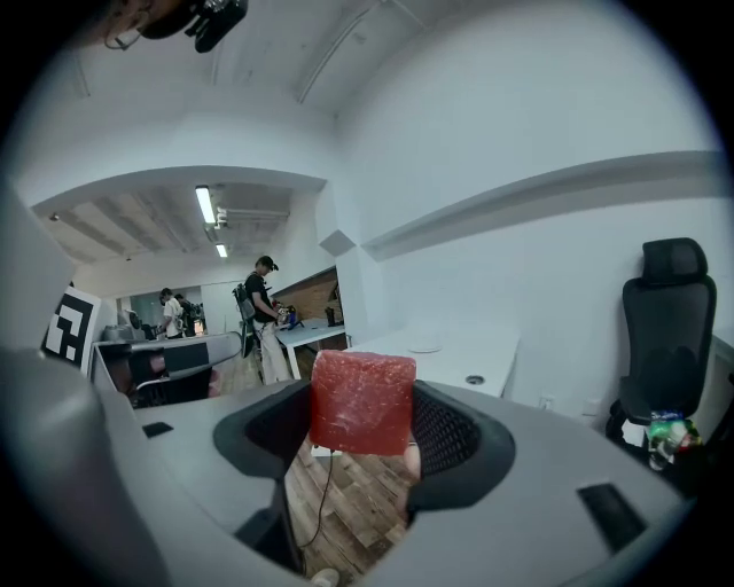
**Not the pixel distance, the real one: how far is point (x=282, y=165) from point (x=309, y=182)? A rough figure will do.**
29 cm

**What's the front-to-back distance from point (x=309, y=182) to point (x=216, y=287), relative to the camera? A rough figure will do.**
297 cm

**So how far away from us is point (x=282, y=165) in this picture? A rough figure will do.**
116 cm

**Need depth of point (x=505, y=284) from the camera. A rough figure will do.**
78 cm

